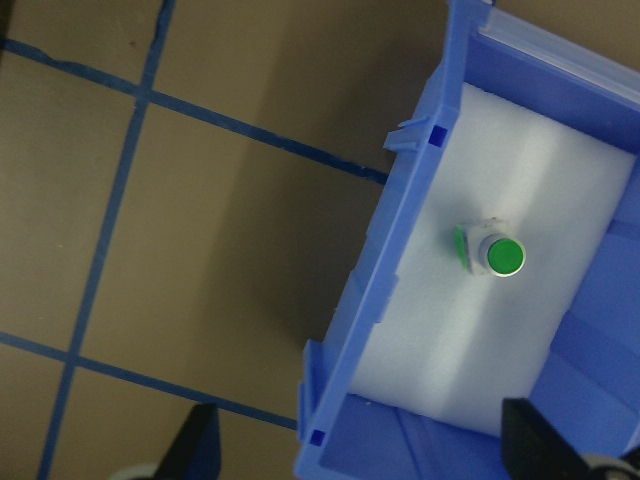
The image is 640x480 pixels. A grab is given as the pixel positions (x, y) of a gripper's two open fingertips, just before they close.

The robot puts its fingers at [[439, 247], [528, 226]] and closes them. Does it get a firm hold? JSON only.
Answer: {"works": true}

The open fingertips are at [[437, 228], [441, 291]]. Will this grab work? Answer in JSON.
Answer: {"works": false, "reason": "misses"}

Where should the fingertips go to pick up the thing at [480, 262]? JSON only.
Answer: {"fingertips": [[471, 288], [512, 218]]}

